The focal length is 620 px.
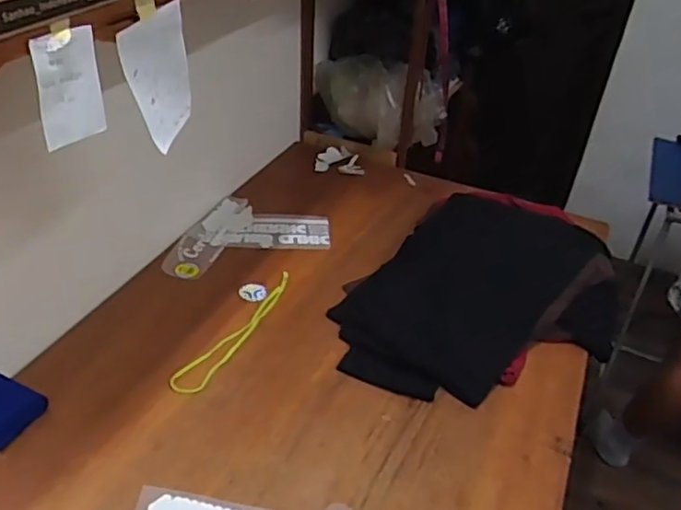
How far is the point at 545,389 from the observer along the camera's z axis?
44.68 inches

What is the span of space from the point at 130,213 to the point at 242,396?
1.407ft

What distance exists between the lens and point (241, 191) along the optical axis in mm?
1633

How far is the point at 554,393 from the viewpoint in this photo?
1.125 metres

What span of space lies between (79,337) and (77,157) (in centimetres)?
33.2

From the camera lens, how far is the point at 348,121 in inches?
70.79

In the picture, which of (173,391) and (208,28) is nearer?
(173,391)

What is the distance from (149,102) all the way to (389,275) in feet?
2.377

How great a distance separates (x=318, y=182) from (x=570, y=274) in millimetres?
726

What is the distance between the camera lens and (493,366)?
1.173 metres

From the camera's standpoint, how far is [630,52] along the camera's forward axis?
8.124ft

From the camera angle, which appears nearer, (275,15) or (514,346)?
(514,346)

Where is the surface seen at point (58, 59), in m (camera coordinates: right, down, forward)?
(-0.266, -0.185, 0.576)

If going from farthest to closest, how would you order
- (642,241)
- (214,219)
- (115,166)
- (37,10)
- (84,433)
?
(642,241)
(214,219)
(115,166)
(84,433)
(37,10)

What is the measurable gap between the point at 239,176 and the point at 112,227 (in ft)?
1.735

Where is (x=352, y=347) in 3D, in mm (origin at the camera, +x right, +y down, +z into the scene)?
(22, 174, 1166)

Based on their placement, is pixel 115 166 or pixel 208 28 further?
pixel 208 28

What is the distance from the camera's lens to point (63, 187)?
1.052 metres

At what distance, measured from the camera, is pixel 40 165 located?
100.6cm

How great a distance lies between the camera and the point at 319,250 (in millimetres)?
1437

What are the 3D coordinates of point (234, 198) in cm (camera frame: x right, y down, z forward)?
(-27.5, -14.7, 160.3)

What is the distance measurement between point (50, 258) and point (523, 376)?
0.882 m

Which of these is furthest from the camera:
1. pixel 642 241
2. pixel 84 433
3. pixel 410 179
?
pixel 642 241
